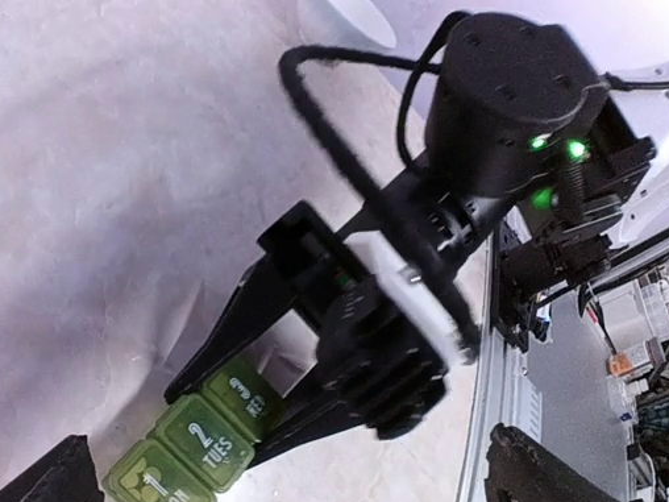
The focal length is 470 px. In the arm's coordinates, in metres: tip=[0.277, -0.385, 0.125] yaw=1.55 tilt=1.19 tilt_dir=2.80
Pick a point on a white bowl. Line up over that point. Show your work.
White bowl: at (335, 13)
Spot straight below the gripper: (140, 483)
Error right in the picture ≈ 0.103 m
Error up in the picture ≈ 0.391 m
Picture right, in the arm's axes = (cos(yaw), sin(yaw)) = (cos(1.55), sin(1.55)) = (0.021, 1.000)
Picture up, in the arm's axes = (-sin(yaw), cos(yaw)) = (-1.000, 0.021)
Move = error right * picture right + error up * picture up = 0.103 * (0.021, 1.000) + 0.391 * (-1.000, 0.021) = (-0.389, 0.111) m
Target = tip + move = (0.277, -0.385) + (-0.389, 0.111) = (-0.112, -0.274) m
Distance to move = sqrt((-0.389)^2 + 0.111^2) = 0.405 m
Lined up already (within 0.02 m)? 0.405 >= 0.02, so no
